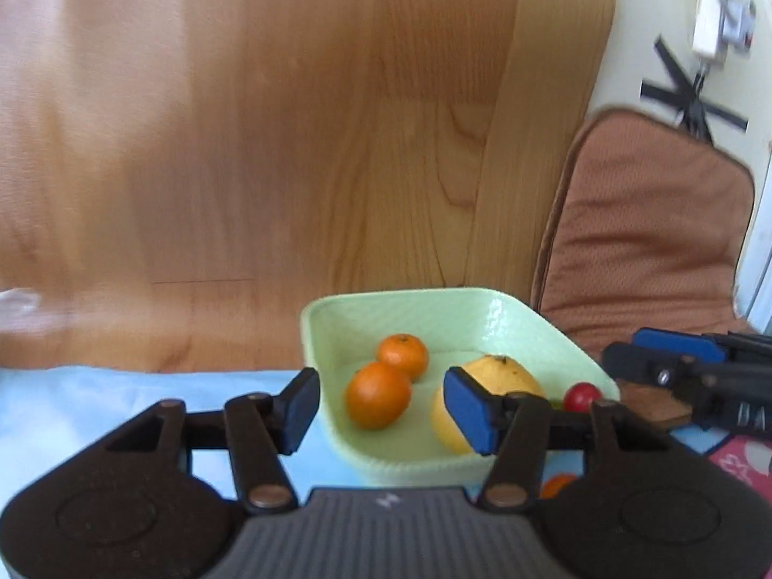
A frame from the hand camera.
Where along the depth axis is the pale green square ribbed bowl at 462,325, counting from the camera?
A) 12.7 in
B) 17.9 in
A) 12.7 in

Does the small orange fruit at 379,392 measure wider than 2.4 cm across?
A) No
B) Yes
B) Yes

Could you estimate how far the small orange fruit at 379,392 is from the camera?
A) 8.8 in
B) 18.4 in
A) 8.8 in

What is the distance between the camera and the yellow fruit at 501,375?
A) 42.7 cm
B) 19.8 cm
B) 19.8 cm

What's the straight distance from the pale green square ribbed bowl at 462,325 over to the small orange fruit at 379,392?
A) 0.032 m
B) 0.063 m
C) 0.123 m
C) 0.123 m

